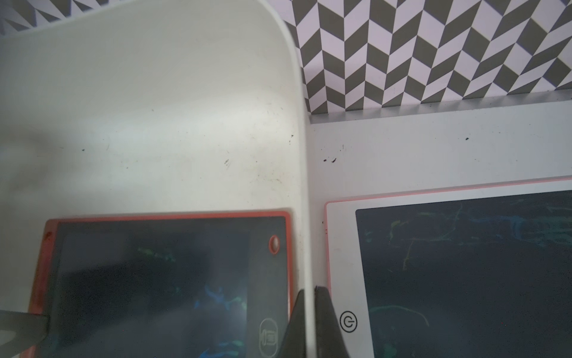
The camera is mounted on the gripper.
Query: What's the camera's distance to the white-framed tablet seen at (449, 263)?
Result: approximately 15.7 centimeters
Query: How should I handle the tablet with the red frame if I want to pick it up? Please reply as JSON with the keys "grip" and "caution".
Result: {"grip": "hold it by the edges of the red frame", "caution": "avoid pressing on the dark screen, as that could mark it"}
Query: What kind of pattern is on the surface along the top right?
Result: Dark and pale geometric zigzag shapes
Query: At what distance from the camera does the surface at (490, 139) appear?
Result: approximately 21.1 centimeters
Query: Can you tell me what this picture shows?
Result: A close view of two tablets with dark, faintly scribbled screens, one framed in red and lying in a white container and the other framed in white beside it, with a geometric patterned surface at the top.
